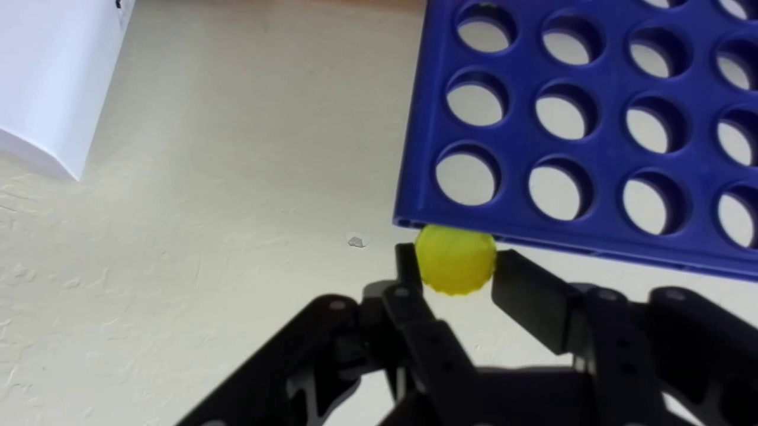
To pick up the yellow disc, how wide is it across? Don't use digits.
three centimetres
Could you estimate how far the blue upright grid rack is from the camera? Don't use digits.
seventeen centimetres
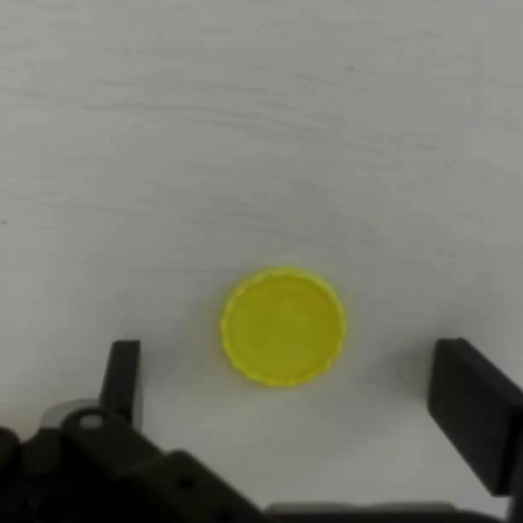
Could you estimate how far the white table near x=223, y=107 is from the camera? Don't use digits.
fifteen centimetres
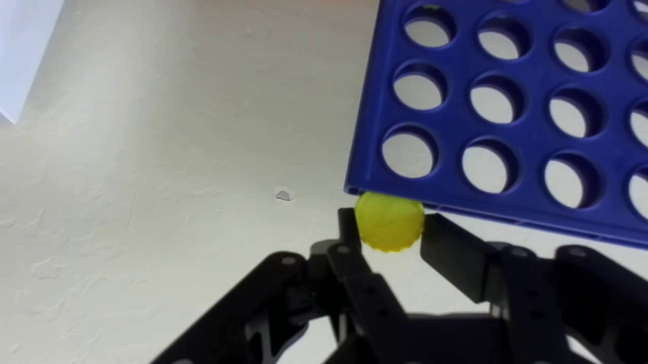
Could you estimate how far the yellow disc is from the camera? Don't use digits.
sixteen centimetres
